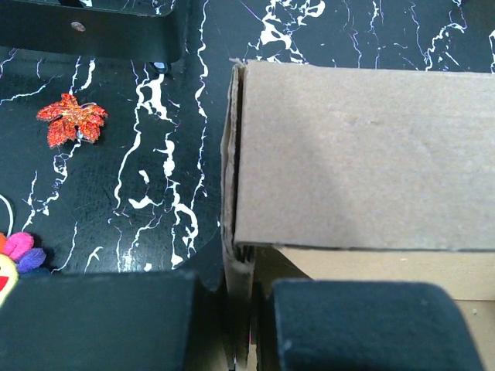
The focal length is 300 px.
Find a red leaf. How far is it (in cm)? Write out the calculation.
Position in the image: (72, 117)
Edge pixels: (48, 121), (108, 114)
Span in the image = √((108 - 48)² + (121 - 114)²) = 60 px
Actual span ≈ 4.3 cm
Distance from the camera = focal length · actual span / span in the image = 300 · 4.3 / 60 = 21.5 cm
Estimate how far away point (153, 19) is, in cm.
18.1
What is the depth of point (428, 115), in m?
0.074
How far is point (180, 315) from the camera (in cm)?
3.1
